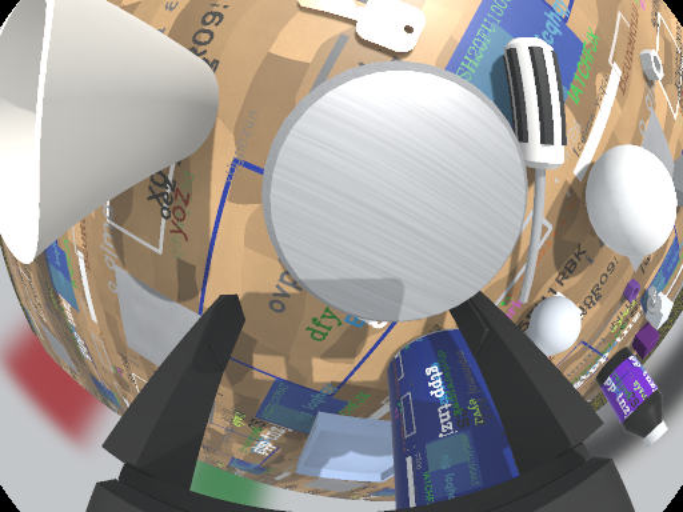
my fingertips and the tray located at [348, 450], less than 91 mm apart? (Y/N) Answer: N
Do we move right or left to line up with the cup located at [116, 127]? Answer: left
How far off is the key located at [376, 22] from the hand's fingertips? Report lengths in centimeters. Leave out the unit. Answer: 11.5
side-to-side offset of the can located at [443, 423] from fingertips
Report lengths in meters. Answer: right: 0.038
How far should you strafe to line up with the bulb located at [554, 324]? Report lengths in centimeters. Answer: right: 10.8
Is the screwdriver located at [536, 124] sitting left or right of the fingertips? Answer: right
